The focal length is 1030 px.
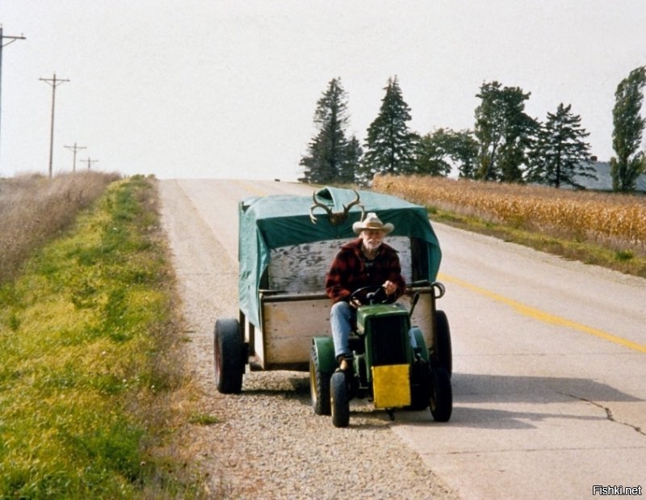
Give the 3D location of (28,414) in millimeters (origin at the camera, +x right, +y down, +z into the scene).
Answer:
(-2534, 1418, 8867)

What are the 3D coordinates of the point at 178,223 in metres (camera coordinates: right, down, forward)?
(-4.88, -0.90, 34.69)

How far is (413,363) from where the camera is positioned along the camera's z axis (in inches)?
351

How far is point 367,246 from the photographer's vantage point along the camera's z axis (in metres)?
9.33

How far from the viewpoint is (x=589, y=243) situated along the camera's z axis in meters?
27.7

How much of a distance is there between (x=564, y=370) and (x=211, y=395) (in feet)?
13.0

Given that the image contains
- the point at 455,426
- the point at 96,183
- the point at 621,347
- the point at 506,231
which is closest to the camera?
the point at 455,426

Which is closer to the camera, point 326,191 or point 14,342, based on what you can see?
point 326,191

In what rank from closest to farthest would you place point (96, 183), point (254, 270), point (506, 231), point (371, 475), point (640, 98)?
1. point (371, 475)
2. point (254, 270)
3. point (506, 231)
4. point (96, 183)
5. point (640, 98)

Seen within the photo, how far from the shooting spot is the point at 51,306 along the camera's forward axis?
17188 millimetres

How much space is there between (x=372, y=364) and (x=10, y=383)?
440 centimetres

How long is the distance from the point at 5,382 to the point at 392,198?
4605 mm

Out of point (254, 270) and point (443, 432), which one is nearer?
point (443, 432)

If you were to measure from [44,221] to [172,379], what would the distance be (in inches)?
862

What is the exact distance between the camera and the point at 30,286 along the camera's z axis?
20.4m

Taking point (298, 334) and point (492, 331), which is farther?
point (492, 331)

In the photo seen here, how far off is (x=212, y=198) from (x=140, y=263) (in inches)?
994

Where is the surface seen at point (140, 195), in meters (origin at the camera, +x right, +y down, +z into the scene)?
(-8.38, -2.49, 47.38)

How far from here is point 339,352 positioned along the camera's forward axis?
352 inches

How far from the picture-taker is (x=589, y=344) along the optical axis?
527 inches

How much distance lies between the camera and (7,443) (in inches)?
298

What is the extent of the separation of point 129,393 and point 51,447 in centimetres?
234

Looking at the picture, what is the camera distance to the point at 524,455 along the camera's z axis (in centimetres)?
774
